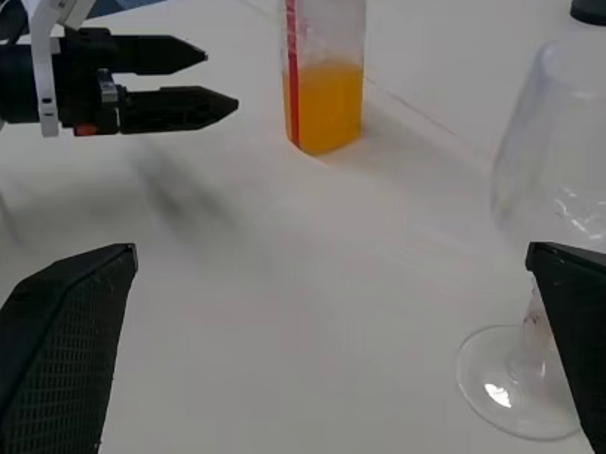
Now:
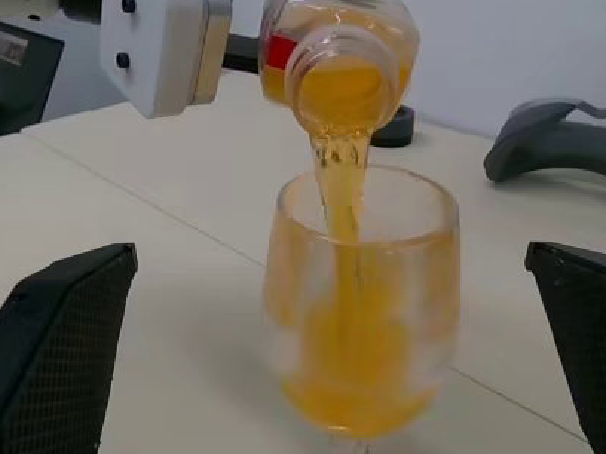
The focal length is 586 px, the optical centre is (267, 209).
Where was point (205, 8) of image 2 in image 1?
moved
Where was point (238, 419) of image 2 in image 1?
[431, 267]
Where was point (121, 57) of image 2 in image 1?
moved
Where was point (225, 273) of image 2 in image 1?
[420, 138]
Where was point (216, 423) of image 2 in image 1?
[410, 267]
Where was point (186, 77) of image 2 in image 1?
moved
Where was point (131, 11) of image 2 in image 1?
moved
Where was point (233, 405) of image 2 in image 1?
[427, 255]
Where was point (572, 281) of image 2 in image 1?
on the gripper
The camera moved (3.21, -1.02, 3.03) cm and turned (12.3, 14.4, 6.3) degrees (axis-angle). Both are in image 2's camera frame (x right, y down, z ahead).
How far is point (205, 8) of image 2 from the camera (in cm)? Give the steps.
Match in image 1: it moved, so can't triangulate
Depth by eye ≈ 19.0 cm
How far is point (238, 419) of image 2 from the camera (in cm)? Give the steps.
Match in image 1: (431, 267)
Lens distortion: small
Without the rotation = (431, 267) rotated by (-12.3, -14.4, -6.3) degrees = (295, 384)
Disparity in x = 295 - 238 = 57 px
Pixels from centre = 295 - 267 = 28 px
Depth = (focal length · move right - pixels from centre · move ahead) / disparity = (586 · 3.21 - 28 · 3.03) / 57 = (1881.06 - 84.84) / 57 = 1796.22 / 57 = 31.5 cm
